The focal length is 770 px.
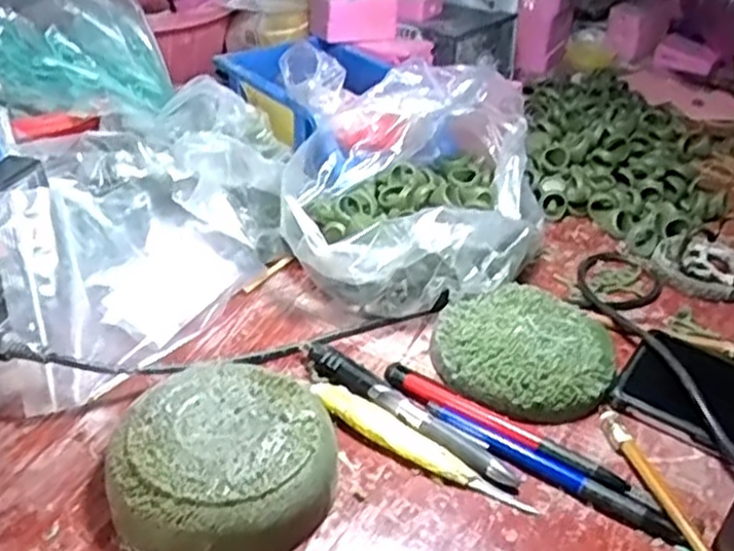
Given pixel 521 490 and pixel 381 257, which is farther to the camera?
pixel 381 257

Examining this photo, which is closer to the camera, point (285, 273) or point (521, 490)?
point (521, 490)

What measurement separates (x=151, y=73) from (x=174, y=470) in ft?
1.173

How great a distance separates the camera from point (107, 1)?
0.591 m

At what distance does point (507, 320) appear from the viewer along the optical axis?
0.465 m

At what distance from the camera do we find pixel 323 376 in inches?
17.31

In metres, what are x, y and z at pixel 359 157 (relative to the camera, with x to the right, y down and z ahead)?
(-0.006, -0.087, 0.569)

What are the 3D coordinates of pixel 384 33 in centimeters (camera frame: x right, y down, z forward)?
(1.6, -21.8, 69.4)

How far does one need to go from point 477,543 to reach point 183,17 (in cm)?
50.7

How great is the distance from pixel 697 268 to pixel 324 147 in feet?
0.942

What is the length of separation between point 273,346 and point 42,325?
13.0 centimetres

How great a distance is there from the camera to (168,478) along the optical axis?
33.5 cm

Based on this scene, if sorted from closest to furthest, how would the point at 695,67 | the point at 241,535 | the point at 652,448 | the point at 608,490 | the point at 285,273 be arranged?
the point at 241,535, the point at 608,490, the point at 652,448, the point at 285,273, the point at 695,67

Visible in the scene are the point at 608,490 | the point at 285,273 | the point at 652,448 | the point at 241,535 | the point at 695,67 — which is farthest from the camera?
the point at 695,67

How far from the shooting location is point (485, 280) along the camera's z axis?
488 millimetres

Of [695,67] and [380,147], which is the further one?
[695,67]

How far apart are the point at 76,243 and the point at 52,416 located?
12.9 cm

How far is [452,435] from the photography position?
40.3 centimetres

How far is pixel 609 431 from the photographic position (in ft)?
1.391

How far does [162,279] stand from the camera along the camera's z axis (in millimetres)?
486

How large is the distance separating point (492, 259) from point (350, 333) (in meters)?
0.101

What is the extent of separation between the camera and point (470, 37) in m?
0.727

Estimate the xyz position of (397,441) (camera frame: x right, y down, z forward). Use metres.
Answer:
(0.016, 0.086, 0.400)
